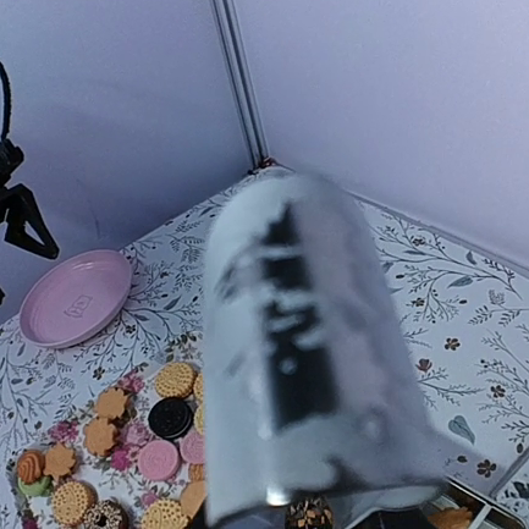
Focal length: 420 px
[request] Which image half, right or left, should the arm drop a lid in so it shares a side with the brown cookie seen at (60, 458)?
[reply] Left
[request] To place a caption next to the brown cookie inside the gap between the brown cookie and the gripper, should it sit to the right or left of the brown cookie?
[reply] Right
